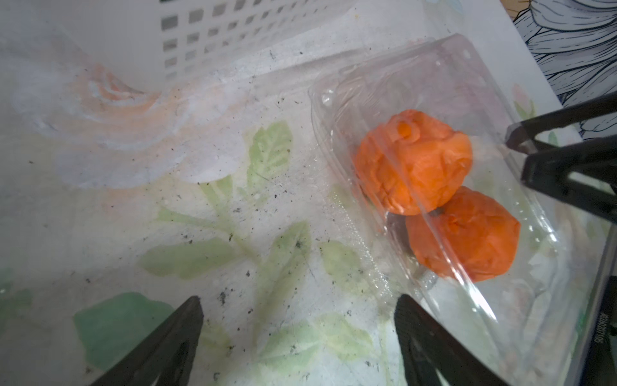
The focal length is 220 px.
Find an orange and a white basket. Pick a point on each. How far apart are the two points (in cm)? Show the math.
Orange: pixel (414, 148), depth ≈ 13.6 cm
White basket: pixel (157, 42), depth ≈ 8.8 cm
Difference in the image plane ≈ 13.4 cm
Depth difference = 13.6 − 8.8 = 4.8 cm
Distance = √(difference in the image plane² + depth difference²) = √(13.4² + 4.8²) = 14.2 cm
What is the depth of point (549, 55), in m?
0.388
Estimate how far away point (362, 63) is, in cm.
19.5
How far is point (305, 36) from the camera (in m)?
0.178
